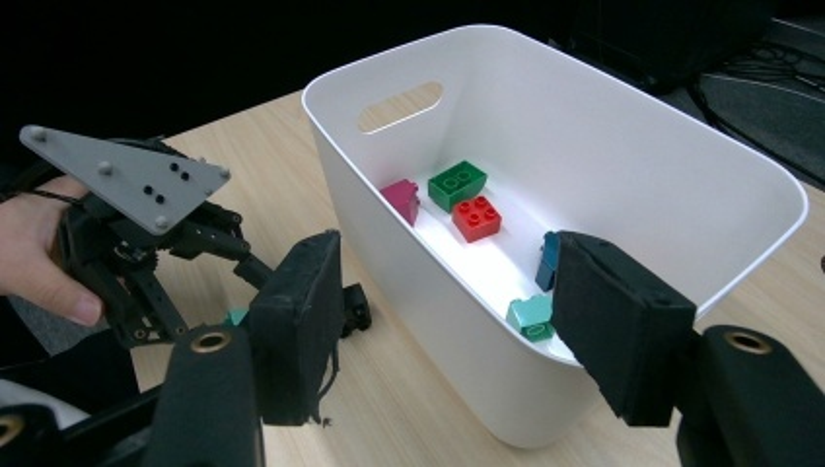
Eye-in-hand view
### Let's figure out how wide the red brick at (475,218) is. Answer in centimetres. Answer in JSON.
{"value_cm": 3.9}

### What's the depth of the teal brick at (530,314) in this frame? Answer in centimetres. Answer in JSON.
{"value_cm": 29.1}

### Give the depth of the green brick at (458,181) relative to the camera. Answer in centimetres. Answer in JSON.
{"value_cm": 39.6}

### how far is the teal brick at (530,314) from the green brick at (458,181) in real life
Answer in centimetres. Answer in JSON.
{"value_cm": 15.3}

